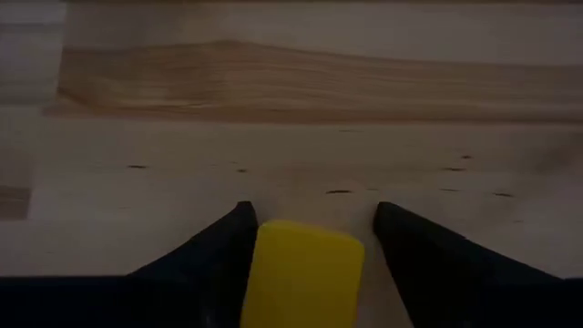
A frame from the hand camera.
Depth-wise, which is further back, the surface at column 249, row 124 or the yellow block at column 302, row 271?
[A] the surface at column 249, row 124
[B] the yellow block at column 302, row 271
Answer:
[A] the surface at column 249, row 124
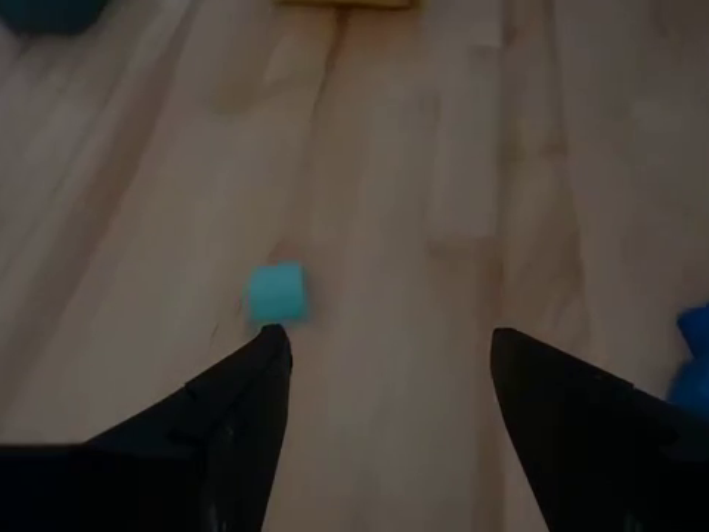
Depth-wise, which is further back, the surface at column 315, row 316 or the surface at column 452, row 455?
[A] the surface at column 315, row 316
[B] the surface at column 452, row 455
Answer:
[A] the surface at column 315, row 316
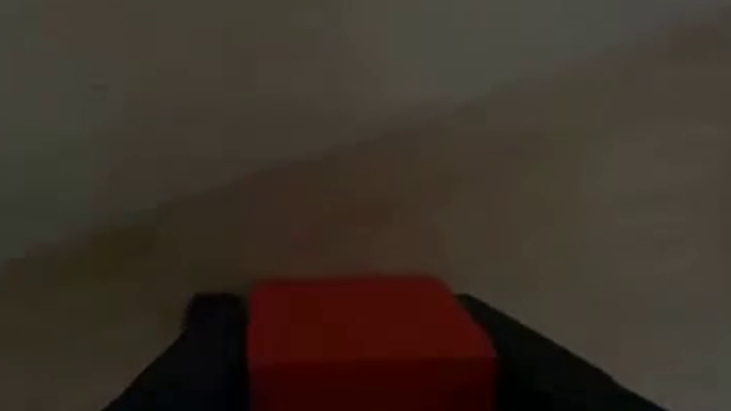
Depth-wise, which is further back, the red block at column 366, row 407 or the surface at column 461, row 151?
[A] the red block at column 366, row 407
[B] the surface at column 461, row 151
Answer:
[B] the surface at column 461, row 151
